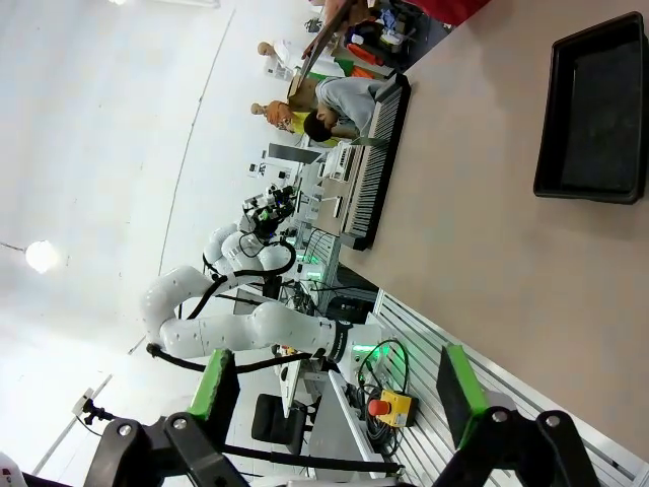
Guess how far the point at <549, 244> is from the lens. -> 0.33 metres
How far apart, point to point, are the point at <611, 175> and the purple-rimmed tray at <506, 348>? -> I can't see the purple-rimmed tray here.
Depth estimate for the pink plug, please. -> I can't see the pink plug here.
